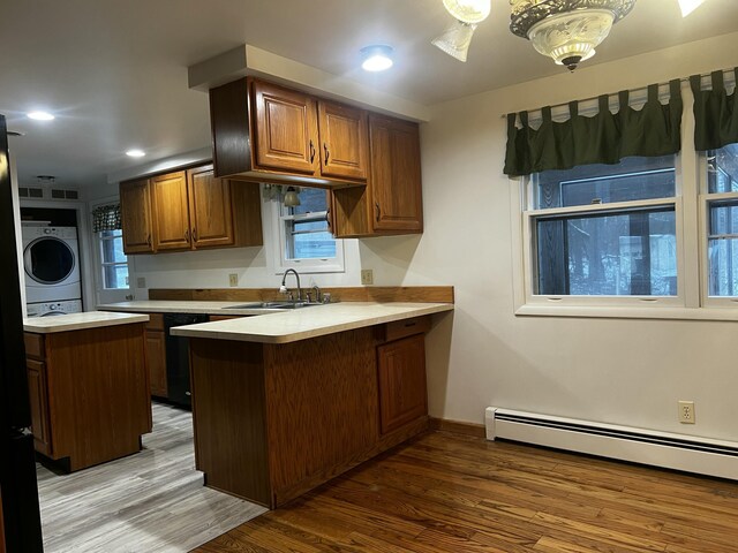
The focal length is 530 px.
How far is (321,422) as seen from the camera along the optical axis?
2.84 meters

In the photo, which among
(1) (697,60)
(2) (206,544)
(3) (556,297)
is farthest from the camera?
(3) (556,297)

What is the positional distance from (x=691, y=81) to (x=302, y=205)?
2.82 m

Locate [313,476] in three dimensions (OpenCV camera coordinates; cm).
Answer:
(-29, 104, 278)

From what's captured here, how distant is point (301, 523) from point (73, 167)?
177 inches

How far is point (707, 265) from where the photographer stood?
9.16ft

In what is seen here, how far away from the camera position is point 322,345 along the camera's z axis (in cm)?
286

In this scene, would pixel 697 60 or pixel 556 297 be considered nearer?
pixel 697 60

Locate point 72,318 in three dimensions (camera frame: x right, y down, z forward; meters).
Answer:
(-1.89, 0.27, 3.40)

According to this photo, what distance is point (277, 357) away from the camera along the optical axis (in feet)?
8.54

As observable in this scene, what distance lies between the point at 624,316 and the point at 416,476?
1.47 meters

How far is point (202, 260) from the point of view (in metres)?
5.24

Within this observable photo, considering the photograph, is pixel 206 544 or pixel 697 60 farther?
pixel 697 60

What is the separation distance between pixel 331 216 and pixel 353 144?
54cm

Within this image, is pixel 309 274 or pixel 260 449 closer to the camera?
pixel 260 449

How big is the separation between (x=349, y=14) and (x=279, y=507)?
227cm

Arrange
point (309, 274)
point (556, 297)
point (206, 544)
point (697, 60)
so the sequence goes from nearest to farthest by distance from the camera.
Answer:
point (206, 544) → point (697, 60) → point (556, 297) → point (309, 274)

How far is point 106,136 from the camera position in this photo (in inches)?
162

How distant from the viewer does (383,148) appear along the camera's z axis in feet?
11.2

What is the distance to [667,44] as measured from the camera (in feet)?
9.05

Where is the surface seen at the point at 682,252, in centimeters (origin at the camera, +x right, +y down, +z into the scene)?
(167, -13, 284)

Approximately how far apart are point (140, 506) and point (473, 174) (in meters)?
2.72

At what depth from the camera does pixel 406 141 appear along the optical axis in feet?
11.9
